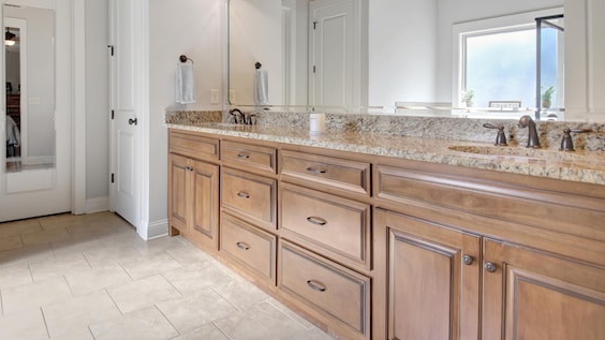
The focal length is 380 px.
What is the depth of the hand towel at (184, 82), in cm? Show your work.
Edges: (187, 60), (187, 104)
Actual size ~ 34.3 cm
Size in the image = 104 - 60 = 44 px
Depth = focal length * actual size / size in the image = 380 * 34.3 / 44 = 296.2 cm
